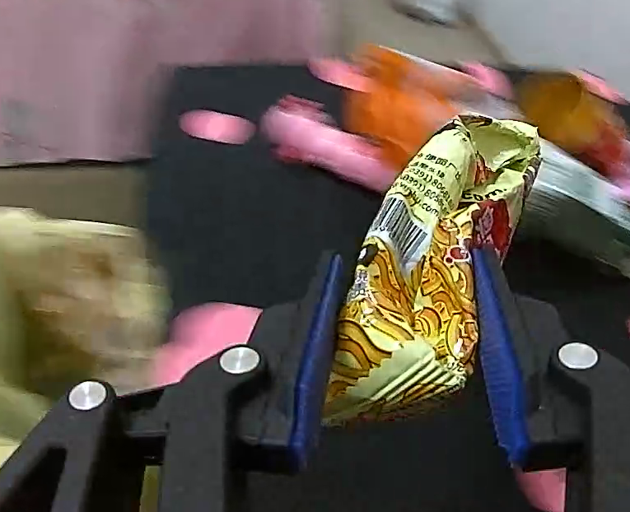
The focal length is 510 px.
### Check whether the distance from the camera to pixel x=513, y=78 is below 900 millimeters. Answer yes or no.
yes

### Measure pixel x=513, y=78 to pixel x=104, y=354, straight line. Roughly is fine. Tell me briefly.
Estimated: 512 millimeters.

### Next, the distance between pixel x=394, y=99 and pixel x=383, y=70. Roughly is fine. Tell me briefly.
Roughly 26 millimeters in a straight line.

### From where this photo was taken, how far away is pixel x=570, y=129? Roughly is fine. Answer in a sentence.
It's roughly 327 millimeters from the lens.

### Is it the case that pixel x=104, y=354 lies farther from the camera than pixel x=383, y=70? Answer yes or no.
no

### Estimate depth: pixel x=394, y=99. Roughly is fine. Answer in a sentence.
It's roughly 336 millimeters from the lens.

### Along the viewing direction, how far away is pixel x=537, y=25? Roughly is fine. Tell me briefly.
Roughly 1265 millimeters from the viewpoint.

